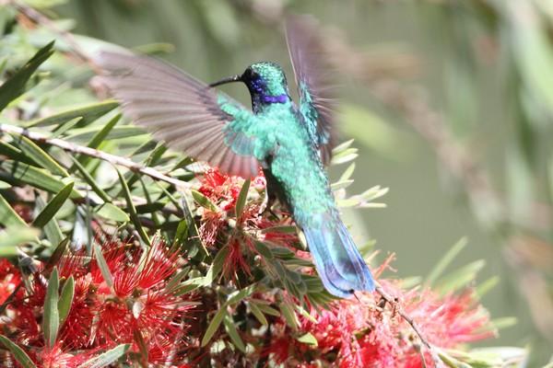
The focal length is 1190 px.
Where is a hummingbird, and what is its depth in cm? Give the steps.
Location: (255, 137)
Edge pixels: (103, 51), (371, 278)
Size in the image = √((371 − 103)² + (278 − 51)²) = 351 px
Real size ≈ 18.3 cm
Depth = focal length × real size ÷ size in the image = 1190 × 18.3 ÷ 351 = 62.0 cm
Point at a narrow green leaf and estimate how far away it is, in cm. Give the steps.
Location: (76, 114)
Edge pixels: (27, 126), (118, 105)
Size in the image = √((118 − 27)² + (126 − 105)²) = 93 px
Real size ≈ 4.5 cm
Depth = focal length × real size ÷ size in the image = 1190 × 4.5 ÷ 93 = 57.6 cm
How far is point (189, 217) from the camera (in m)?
0.538
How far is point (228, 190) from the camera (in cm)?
56.0
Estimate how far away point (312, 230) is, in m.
0.589
